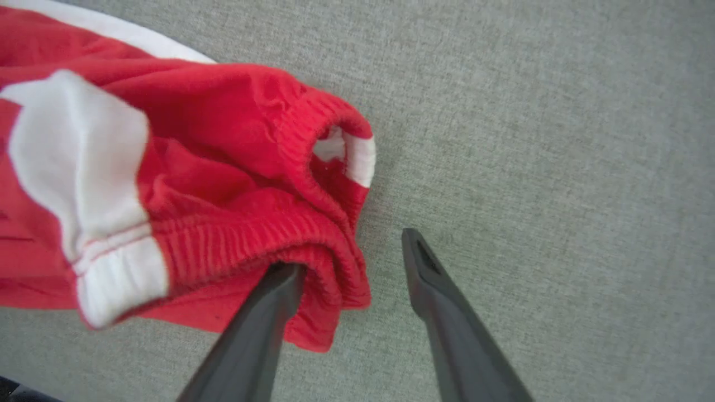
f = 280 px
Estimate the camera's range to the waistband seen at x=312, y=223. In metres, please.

I'd say 0.085 metres.

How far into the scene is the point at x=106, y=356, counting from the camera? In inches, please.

Looks like 5.1 inches.

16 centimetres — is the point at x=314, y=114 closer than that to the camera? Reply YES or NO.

YES.

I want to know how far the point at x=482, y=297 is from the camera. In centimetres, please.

12.6 centimetres.

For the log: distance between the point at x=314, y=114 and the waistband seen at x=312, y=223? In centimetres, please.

About 3.2 centimetres.

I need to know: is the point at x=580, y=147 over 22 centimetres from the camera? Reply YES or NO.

NO.

